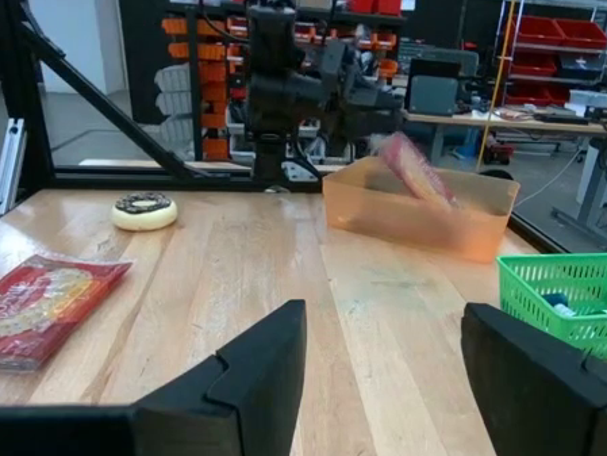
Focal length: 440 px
Operator: Which way should you move, and how far in each direction, so you point directly at the red popcorn packet at pixel x=6, y=332?
Robot: 0.28 meters to the left, 0.14 meters down
Operator: What is the depth value of the red popcorn packet at pixel x=6, y=332?
Robot: 0.35 meters
